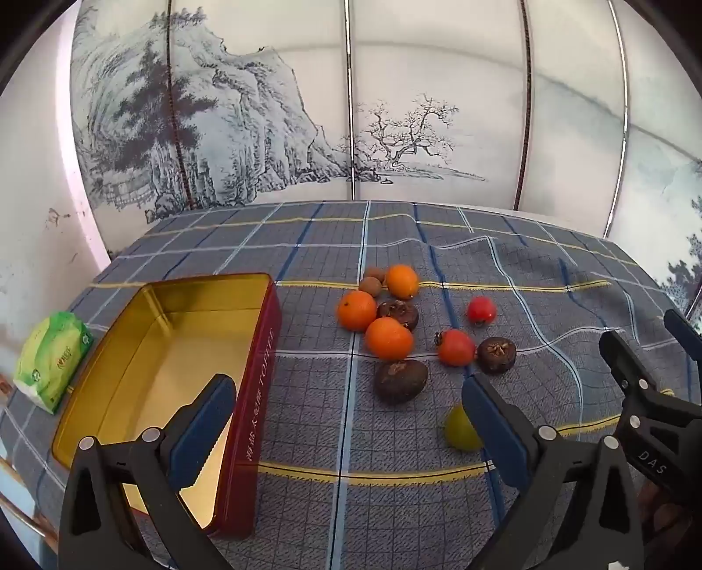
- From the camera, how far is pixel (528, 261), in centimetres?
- Pixel (528, 261) sits about 34.0 centimetres away.
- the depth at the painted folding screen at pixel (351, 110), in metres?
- About 0.576 metres.
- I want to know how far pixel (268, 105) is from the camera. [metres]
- Somewhere near 0.548 metres.
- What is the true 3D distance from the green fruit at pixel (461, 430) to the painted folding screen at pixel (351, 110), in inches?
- Close to 28.1 inches.
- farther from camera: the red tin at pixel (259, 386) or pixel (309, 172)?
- Pixel (309, 172) is further.
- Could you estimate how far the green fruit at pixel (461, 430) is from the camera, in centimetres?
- That's 15.3 centimetres.
